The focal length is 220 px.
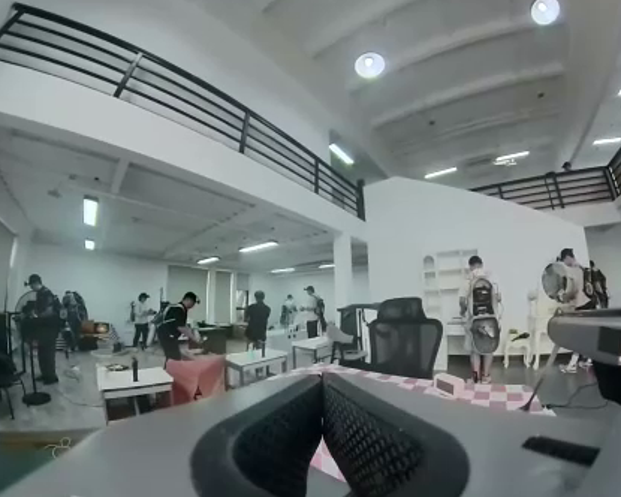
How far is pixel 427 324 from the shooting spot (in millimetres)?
1307

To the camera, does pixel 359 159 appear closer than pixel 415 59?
No

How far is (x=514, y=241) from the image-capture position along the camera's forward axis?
3162mm

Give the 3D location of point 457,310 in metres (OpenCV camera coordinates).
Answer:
(2.517, 1.049, 3.372)

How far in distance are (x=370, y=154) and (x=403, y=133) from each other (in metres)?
1.96

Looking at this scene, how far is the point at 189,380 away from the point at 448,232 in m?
4.70

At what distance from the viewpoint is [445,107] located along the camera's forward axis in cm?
559.5

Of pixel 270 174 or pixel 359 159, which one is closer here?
pixel 270 174

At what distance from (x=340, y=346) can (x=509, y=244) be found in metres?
3.43

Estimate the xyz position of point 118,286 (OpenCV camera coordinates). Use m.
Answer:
(-5.673, 1.049, 5.554)

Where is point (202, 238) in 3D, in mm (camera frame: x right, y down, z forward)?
(-2502, -243, 5027)

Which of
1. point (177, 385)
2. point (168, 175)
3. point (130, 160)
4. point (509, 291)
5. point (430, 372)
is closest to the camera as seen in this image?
point (430, 372)

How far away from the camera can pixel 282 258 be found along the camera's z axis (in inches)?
290.48

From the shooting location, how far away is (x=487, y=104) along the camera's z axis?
509.2 cm

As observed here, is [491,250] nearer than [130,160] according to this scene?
No

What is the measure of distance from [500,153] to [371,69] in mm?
6811

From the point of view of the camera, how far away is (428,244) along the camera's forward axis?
4.13 metres

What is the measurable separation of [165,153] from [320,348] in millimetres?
3155

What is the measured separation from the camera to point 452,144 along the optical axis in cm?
709.8

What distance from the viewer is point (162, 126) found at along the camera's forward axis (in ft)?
6.08

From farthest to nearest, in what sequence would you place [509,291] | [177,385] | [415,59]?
[415,59] > [509,291] > [177,385]

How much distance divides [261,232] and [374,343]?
3921 mm

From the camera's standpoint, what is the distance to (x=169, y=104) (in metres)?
2.19
